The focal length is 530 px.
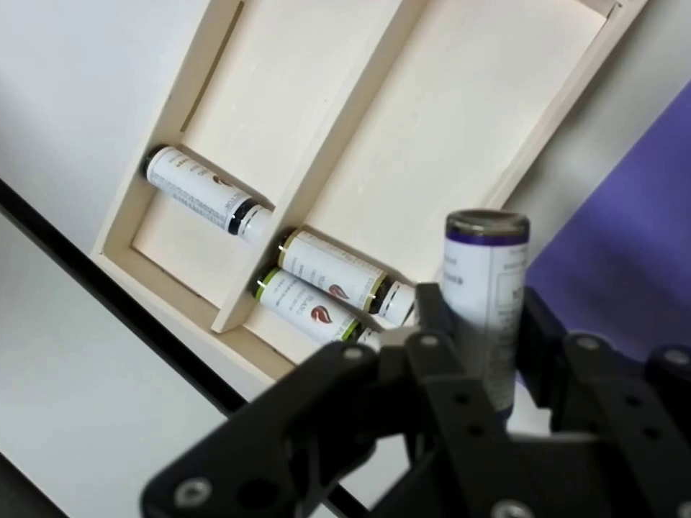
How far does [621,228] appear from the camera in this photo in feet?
0.837

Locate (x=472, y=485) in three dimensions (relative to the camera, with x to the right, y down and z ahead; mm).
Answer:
(18, 32, 72)

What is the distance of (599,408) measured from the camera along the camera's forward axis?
0.303ft

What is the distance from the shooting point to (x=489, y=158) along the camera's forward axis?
10.58 inches

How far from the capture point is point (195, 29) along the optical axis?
283 millimetres

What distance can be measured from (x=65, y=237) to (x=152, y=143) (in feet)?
0.363

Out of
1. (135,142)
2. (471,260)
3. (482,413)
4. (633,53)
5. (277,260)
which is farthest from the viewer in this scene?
(135,142)

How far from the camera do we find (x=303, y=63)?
0.959 ft

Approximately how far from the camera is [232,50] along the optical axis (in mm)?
304

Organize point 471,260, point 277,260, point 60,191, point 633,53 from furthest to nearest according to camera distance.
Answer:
point 60,191 > point 277,260 > point 633,53 > point 471,260

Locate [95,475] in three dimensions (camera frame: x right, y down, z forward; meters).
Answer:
(-0.177, 0.154, 0.390)

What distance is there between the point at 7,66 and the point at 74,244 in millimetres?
120

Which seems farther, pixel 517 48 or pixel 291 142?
pixel 291 142

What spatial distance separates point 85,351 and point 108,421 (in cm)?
5.1

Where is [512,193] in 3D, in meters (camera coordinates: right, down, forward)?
(0.087, -0.034, 0.269)

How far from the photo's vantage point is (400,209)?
11.34 inches

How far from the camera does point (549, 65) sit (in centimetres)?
25.3

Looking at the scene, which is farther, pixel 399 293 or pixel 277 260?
pixel 277 260

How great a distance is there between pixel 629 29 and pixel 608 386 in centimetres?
21.3

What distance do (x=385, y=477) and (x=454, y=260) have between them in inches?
8.83

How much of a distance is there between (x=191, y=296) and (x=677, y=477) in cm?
29.5

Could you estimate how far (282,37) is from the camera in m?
0.294

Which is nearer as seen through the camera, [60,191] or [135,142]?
[135,142]
